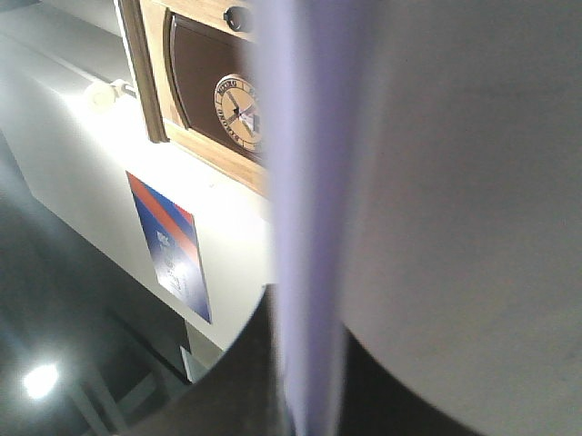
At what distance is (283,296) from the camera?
104mm

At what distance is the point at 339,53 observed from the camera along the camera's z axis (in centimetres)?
16.6

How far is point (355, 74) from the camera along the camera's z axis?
24.9cm

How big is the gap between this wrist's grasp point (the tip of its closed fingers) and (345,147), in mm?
148

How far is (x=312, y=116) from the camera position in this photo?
5.10 inches

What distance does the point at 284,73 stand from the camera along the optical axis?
0.668ft

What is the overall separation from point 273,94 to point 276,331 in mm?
176

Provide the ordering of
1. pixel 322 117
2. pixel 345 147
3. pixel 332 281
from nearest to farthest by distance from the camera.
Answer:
pixel 322 117, pixel 332 281, pixel 345 147

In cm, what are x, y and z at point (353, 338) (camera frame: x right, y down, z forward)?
(1.2, 2.6, 8.6)

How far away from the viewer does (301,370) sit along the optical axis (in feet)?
0.32

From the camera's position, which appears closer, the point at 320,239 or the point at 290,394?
the point at 290,394

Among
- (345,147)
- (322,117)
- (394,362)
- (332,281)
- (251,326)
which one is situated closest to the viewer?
(251,326)

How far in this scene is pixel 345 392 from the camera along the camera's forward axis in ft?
0.23

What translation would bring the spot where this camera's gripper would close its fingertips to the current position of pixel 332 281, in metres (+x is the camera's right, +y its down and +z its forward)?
(0.019, 0.008, 0.090)

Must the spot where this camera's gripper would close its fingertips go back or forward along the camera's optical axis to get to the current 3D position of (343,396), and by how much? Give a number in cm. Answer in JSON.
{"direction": "back", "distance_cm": 5.2}

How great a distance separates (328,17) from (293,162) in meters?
0.03

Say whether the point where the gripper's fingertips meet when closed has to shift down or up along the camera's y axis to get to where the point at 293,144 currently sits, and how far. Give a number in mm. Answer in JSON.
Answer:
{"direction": "up", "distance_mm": 44}

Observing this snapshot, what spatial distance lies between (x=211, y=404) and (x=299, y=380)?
4.2 cm

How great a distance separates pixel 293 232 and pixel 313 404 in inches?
1.34

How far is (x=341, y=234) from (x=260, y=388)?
218 mm

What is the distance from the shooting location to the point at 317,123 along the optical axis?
0.368 feet

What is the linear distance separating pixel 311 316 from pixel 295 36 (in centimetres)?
14.2

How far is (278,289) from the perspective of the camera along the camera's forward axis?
0.356 feet

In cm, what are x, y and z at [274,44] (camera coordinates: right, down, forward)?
(-0.9, -8.7, 24.4)

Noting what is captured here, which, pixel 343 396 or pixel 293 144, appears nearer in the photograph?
pixel 343 396

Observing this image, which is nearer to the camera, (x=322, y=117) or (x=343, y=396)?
(x=343, y=396)

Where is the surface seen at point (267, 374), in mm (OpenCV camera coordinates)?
(-4, 28, 73)
